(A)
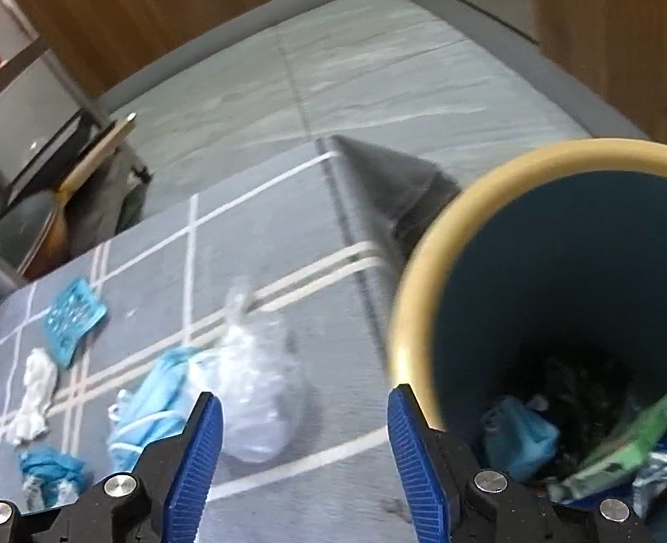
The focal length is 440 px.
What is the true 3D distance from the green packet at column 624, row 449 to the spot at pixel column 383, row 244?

22.8 cm

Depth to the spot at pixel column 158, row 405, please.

23.3 cm

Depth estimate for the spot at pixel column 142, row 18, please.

130.2 cm

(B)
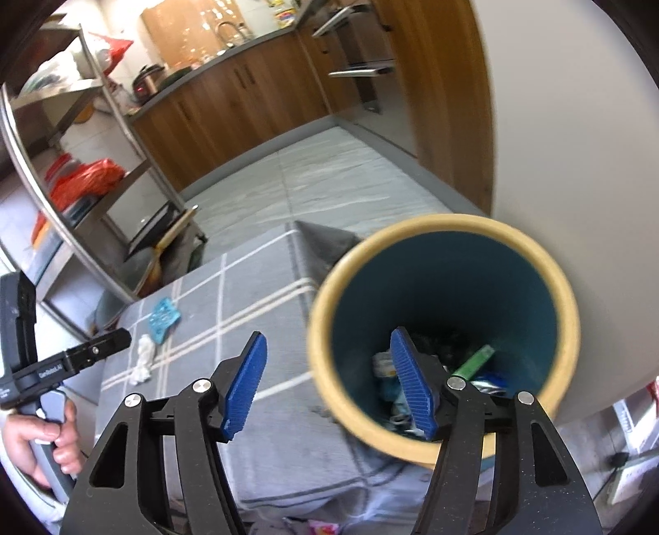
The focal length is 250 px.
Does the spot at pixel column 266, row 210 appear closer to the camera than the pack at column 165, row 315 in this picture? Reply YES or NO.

NO

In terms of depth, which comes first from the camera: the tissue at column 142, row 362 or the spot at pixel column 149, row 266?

the tissue at column 142, row 362

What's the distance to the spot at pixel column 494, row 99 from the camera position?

17.8 cm

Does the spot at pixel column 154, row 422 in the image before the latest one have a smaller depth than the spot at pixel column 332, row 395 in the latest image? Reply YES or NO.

NO

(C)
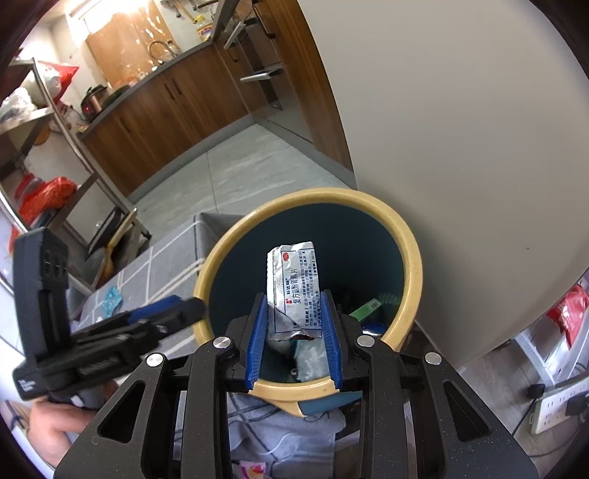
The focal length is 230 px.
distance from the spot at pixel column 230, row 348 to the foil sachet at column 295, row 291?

5.5 cm

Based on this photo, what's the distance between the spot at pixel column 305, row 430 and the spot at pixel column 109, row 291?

51.5 cm

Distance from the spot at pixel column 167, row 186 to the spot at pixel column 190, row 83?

76.5 cm

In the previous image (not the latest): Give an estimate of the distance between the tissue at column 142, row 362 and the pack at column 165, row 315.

9.9 cm

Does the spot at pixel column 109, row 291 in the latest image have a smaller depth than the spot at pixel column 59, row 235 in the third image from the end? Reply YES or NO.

YES

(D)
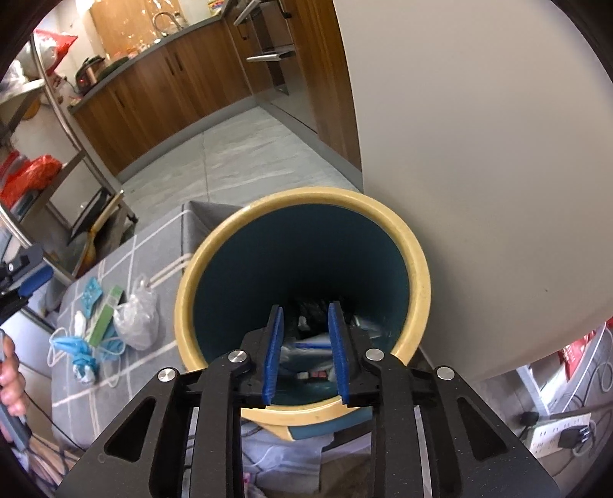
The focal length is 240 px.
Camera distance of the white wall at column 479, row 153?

11.3 cm

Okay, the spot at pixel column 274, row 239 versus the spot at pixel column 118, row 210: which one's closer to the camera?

the spot at pixel column 274, row 239

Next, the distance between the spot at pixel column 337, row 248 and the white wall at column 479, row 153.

22.7 cm

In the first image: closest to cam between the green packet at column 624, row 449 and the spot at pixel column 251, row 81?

the green packet at column 624, row 449

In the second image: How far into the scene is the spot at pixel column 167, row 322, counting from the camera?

36.8 cm

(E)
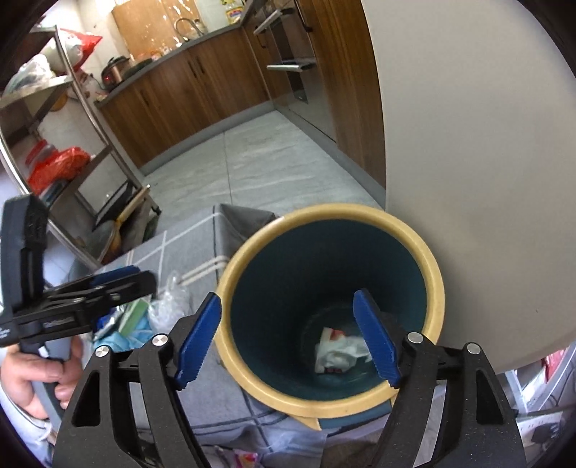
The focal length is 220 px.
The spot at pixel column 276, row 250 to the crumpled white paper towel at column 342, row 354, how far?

22.9 cm

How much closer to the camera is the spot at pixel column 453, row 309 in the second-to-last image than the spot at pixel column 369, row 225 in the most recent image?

4.8 cm

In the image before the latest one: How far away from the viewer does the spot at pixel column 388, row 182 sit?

25.0 cm

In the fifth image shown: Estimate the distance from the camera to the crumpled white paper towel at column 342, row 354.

35.6 cm

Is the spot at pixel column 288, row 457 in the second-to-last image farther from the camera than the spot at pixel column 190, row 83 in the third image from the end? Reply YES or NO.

NO

